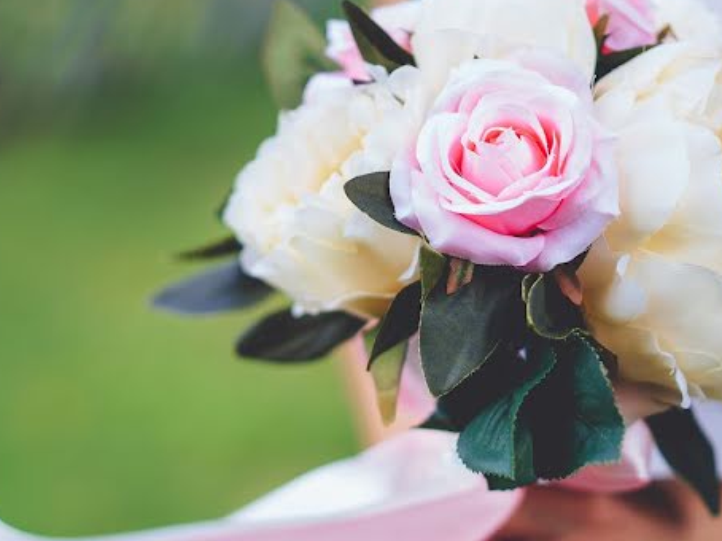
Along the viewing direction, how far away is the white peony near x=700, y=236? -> 59.8 cm
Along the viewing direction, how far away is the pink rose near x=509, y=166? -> 59.0 cm
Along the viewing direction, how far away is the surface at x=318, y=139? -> 62.7 cm
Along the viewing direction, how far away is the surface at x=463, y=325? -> 60.5 cm
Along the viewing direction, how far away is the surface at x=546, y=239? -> 59.5 cm
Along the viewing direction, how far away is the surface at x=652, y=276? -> 59.6 cm
